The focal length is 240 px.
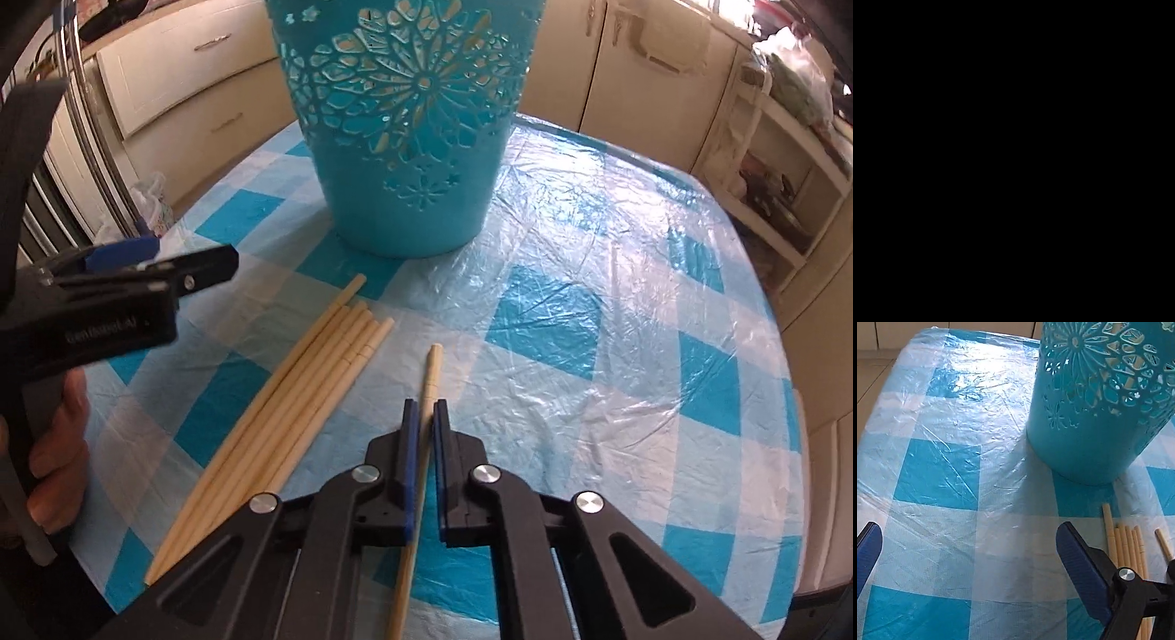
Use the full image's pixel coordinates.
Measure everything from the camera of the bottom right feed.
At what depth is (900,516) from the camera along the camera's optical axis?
12.9 cm

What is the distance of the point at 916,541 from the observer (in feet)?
0.405

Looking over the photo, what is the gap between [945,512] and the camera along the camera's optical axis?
14.0 centimetres

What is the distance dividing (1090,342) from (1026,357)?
0.663 ft

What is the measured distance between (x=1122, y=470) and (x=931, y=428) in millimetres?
160

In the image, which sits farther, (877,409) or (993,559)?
(877,409)

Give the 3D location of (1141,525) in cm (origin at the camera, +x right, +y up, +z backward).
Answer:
(10.4, -3.7, -17.0)

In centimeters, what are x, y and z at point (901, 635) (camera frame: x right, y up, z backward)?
(-5.3, -8.2, -9.1)

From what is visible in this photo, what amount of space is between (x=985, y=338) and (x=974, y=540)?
28.3 centimetres

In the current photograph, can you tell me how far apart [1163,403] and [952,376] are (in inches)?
7.88

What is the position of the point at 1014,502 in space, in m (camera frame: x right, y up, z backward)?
(-0.001, -0.014, -0.157)

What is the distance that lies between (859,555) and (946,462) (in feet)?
0.315

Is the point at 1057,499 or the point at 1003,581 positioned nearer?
the point at 1003,581

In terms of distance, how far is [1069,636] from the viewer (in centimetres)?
11.3

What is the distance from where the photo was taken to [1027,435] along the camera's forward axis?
0.196 metres

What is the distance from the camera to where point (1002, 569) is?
0.421 ft

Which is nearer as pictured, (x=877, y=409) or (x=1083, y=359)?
(x=1083, y=359)

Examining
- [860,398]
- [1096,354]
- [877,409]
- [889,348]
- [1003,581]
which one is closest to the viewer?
[1096,354]

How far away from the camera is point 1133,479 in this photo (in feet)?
0.649

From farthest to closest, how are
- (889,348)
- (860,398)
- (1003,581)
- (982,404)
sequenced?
(889,348) → (860,398) → (982,404) → (1003,581)

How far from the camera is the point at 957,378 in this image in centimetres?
22.1

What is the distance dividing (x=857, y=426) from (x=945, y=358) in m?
0.639

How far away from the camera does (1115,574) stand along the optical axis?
0.254 feet
